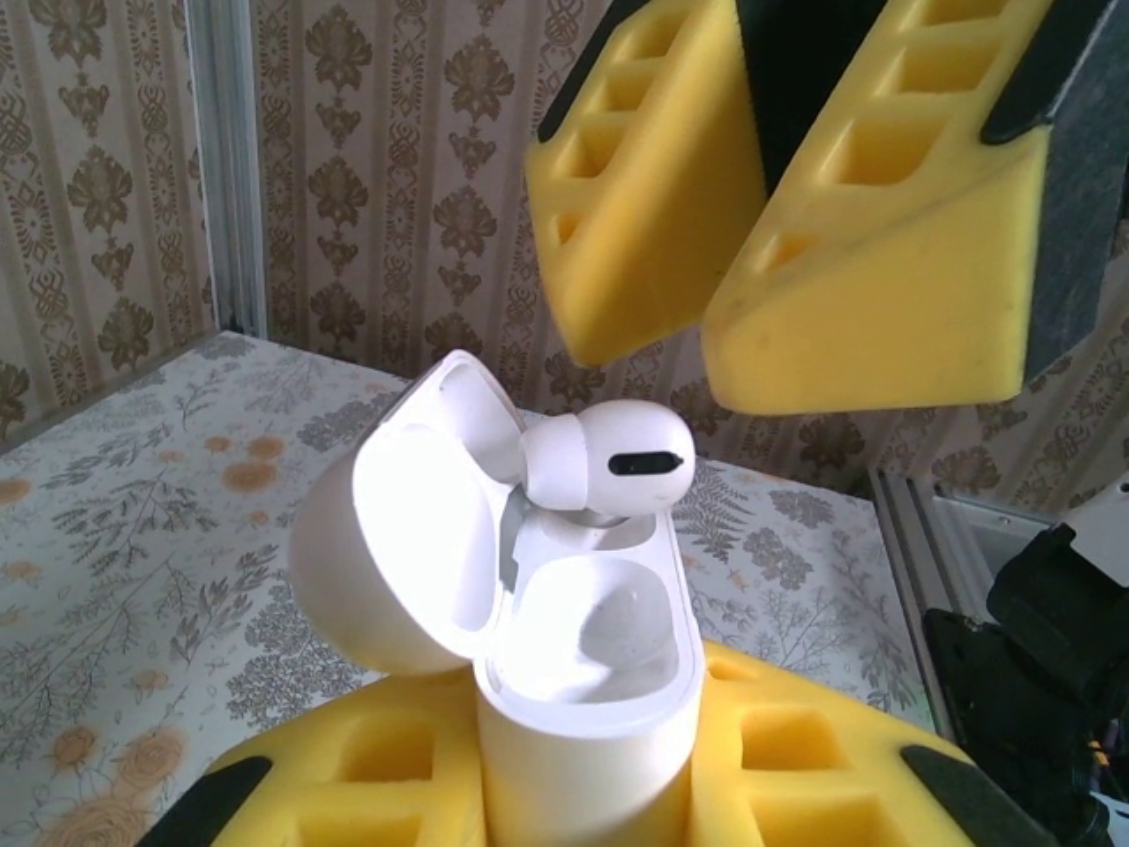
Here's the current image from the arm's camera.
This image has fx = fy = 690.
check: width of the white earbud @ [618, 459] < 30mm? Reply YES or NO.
YES
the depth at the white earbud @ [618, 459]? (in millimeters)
It's about 85mm away.
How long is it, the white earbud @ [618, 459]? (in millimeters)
My estimate is 21mm.
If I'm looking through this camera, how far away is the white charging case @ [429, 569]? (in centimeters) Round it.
Its depth is about 6cm.
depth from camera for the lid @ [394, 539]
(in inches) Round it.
That's 2in.
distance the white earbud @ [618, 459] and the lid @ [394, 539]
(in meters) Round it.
Approximately 0.03m.
